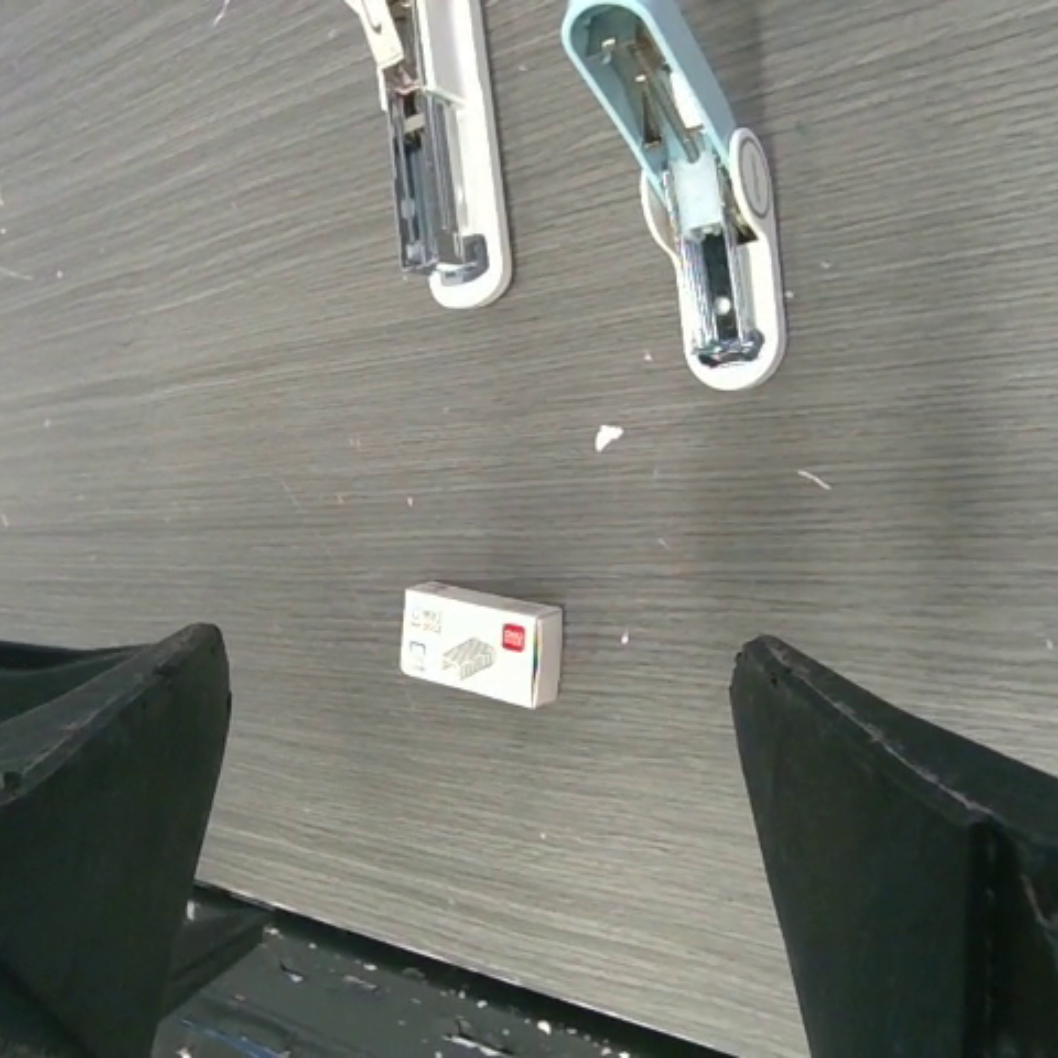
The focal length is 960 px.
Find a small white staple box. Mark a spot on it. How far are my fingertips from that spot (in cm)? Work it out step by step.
Where the fingertips would meet: pixel (478, 656), depth: about 14.9 cm
Small white staple box: pixel (479, 644), depth: about 31.0 cm
Ahead = object depth - fingertip depth = 31.0 - 14.9 = 16.1 cm
Right of the fingertips: about -0.3 cm
Down from the fingertips: about 1.6 cm
Straight-line distance = sqrt(ahead^2 + right^2 + down^2) = sqrt(16.1^2 + (-0.3)^2 + 1.6^2) = 16.2 cm
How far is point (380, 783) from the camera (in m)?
0.366
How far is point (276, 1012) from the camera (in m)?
0.414
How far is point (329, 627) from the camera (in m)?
0.373
